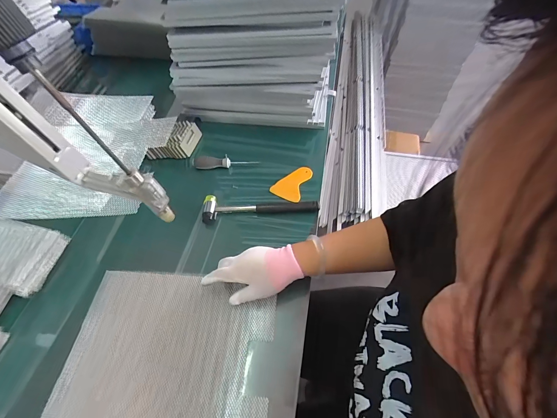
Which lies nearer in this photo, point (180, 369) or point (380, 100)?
point (180, 369)

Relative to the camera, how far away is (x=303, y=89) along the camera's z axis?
61.9cm

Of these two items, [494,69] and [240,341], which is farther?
[494,69]

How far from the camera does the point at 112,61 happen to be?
1.005 m

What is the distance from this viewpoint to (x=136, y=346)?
47.4cm

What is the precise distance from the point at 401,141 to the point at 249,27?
0.898 meters

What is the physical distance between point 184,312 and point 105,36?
944 mm

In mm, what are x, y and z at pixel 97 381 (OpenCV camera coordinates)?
(-284, 271, 437)

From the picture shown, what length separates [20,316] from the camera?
1.623ft

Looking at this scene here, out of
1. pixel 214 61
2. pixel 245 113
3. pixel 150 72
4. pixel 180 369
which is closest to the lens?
pixel 180 369

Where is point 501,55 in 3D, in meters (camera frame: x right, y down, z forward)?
(0.963, -0.661, 1.204)

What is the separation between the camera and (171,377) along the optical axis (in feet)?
1.488

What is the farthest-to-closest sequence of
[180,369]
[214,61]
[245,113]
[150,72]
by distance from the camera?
[150,72] > [245,113] > [214,61] > [180,369]

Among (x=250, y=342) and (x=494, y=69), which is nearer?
(x=250, y=342)

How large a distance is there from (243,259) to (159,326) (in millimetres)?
196

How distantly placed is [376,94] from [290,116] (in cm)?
53.8

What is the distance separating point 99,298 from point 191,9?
554 mm

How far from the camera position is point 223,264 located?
0.489 meters

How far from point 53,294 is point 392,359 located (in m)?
0.608

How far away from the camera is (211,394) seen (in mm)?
432

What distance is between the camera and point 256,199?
1.020 m

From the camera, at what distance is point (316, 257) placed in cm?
46.9

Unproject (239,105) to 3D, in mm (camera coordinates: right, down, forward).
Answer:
(-95, -253, 684)
